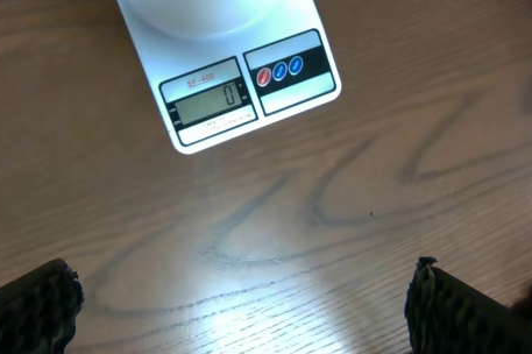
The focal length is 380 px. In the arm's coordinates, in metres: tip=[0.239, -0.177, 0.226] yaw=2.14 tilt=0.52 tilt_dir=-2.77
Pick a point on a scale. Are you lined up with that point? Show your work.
Scale: at (221, 26)
Spot straight below the gripper: (214, 207)
Offset right in the picture: about 0.002 m
Offset up in the picture: about 0.144 m
Picture right, in the arm's axes = (cos(yaw), sin(yaw)) = (cos(2.14), sin(2.14)) = (-0.539, 0.842)
Picture up, in the arm's axes = (-sin(yaw), cos(yaw)) = (-0.842, -0.539)
Move = offset right * picture right + offset up * picture up = 0.002 * (-0.539, 0.842) + 0.144 * (-0.842, -0.539) = (-0.122, -0.076) m
Target = tip + move = (0.239, -0.177) + (-0.122, -0.076) = (0.117, -0.253) m
Distance to move = sqrt((-0.122)^2 + (-0.076)^2) = 0.144 m
Lined up (within 0.02 m)? 0.144 >= 0.02, so no
